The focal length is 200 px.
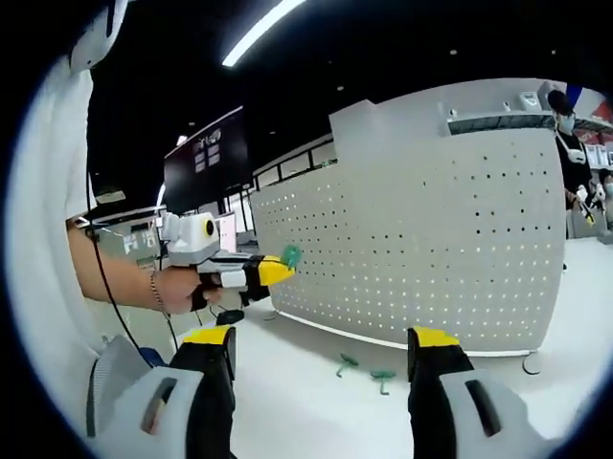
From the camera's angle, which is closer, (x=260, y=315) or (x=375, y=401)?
(x=375, y=401)

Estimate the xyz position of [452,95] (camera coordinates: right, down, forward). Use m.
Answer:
(1.756, -1.833, 1.724)

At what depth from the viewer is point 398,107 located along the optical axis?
2282mm

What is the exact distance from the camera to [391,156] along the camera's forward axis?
0.963ft

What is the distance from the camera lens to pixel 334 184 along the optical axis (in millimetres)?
376

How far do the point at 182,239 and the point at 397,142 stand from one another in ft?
9.394

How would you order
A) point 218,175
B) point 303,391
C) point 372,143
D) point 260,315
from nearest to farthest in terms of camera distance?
1. point 303,391
2. point 260,315
3. point 218,175
4. point 372,143

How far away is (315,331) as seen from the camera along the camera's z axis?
0.474 meters

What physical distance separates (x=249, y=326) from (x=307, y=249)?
0.311m

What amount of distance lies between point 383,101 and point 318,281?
2.991 meters

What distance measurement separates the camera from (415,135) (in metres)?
2.260

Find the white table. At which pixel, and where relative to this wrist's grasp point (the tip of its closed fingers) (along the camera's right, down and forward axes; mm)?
(317, 402), offset (-12, 215, 117)

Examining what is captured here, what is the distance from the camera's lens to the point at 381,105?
2427mm

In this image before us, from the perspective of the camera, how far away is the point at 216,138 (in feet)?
2.317

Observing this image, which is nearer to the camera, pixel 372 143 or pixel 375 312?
pixel 375 312

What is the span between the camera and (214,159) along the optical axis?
0.724 meters

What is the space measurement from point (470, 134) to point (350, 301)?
384 mm

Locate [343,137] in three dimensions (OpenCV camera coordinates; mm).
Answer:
(387, -1504, 2840)
